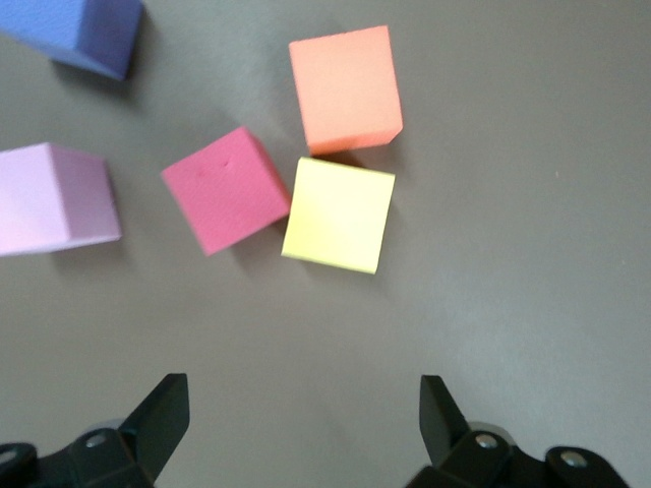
Using only one horizontal arrow key, which one, left or right, walks a crosshair from the light blue block at (89, 35) onto the orange block at (344, 73)?
Answer: right
To keep a tool well away from the light blue block at (89, 35), on which side of the yellow block at (340, 203) should it wait, right or left in the image?
Answer: right
Horizontally in the camera view, the space between the pink block at (229, 190) and the orange block at (344, 73) lies on which side of the orange block at (344, 73), left or right?
Answer: left
To wedge a folded napkin into the gap between the yellow block at (340, 203) and the pink block at (229, 190), which side of the yellow block at (340, 203) should it go against, from the camera's view: left or right?
Answer: left
